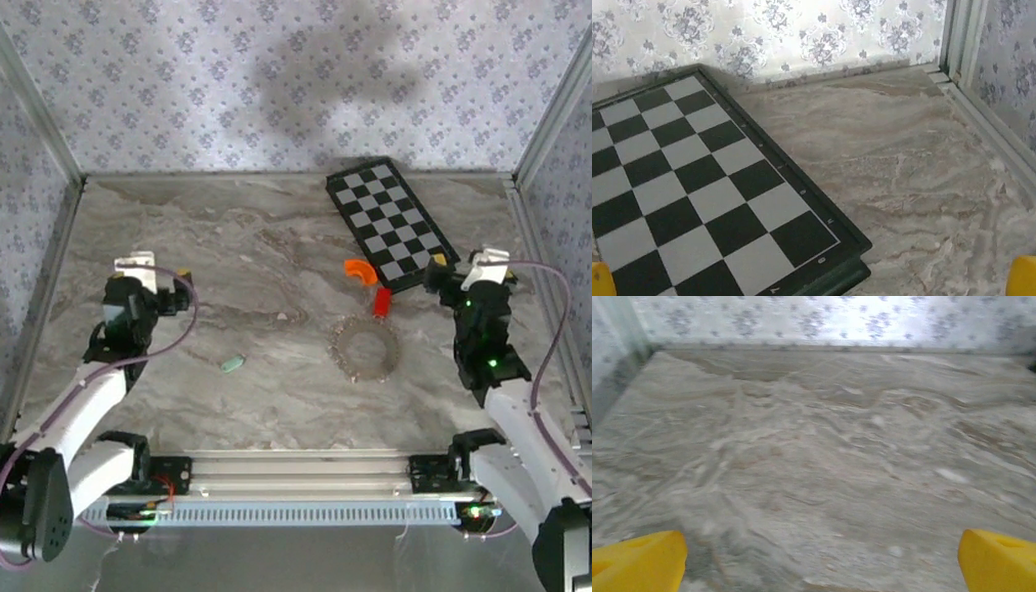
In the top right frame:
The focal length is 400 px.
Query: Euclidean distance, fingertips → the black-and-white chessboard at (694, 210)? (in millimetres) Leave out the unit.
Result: 268
